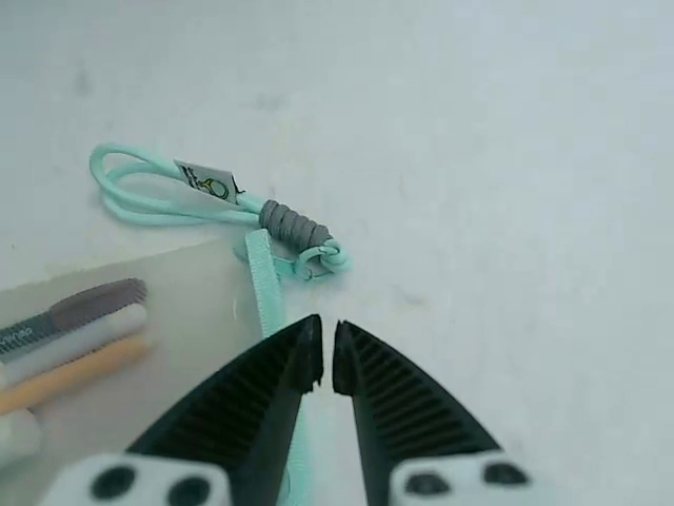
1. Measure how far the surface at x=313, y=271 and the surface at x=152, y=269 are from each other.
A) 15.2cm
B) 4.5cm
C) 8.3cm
C) 8.3cm
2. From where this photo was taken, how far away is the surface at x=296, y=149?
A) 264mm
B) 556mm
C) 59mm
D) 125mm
A) 264mm
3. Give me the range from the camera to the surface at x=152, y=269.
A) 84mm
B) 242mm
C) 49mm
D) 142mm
B) 242mm
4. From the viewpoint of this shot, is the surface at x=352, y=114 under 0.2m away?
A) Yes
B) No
B) No
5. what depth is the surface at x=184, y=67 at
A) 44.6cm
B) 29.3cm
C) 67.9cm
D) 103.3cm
B) 29.3cm
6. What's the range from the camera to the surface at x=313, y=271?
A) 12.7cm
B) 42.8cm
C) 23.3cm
C) 23.3cm
